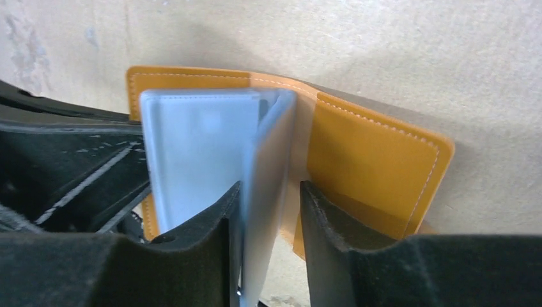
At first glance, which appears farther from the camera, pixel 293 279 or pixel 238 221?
pixel 293 279

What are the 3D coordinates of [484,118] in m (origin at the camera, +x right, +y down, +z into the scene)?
(0.078, -0.015, 0.102)

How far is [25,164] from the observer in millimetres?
115

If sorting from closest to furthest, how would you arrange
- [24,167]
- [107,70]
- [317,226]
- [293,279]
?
1. [317,226]
2. [24,167]
3. [293,279]
4. [107,70]

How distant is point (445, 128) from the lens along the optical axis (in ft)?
0.362

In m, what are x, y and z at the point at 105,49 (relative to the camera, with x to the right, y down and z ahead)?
(-0.133, -0.085, 0.214)

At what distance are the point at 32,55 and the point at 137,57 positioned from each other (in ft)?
0.617

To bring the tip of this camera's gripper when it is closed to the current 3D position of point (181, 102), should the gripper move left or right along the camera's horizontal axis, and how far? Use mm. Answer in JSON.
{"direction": "left", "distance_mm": 37}

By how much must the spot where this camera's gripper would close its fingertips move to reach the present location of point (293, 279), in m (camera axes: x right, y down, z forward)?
(0.014, 0.073, 0.052)

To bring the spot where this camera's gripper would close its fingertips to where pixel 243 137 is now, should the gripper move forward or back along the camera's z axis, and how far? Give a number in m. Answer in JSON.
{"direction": "back", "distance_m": 0.028}

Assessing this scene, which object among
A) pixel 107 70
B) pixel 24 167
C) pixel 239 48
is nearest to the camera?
pixel 24 167

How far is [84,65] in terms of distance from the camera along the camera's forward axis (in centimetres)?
24.1

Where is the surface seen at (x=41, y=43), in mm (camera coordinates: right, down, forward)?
(-230, -112, 268)

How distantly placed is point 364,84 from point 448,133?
0.128 ft

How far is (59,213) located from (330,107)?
0.131 meters

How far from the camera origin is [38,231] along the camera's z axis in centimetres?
11.4

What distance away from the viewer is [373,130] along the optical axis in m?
0.115

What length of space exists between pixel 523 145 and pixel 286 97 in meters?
0.092

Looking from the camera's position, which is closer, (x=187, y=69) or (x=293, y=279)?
(x=187, y=69)

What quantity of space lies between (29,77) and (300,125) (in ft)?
1.176

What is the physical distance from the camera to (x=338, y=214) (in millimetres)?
97

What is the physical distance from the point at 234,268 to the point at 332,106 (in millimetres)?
79

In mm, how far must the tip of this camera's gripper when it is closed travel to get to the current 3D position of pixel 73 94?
249

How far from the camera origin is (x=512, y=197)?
10.7cm

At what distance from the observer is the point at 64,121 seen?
0.116m

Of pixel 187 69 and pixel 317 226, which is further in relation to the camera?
pixel 187 69

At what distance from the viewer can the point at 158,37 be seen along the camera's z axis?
0.177 meters
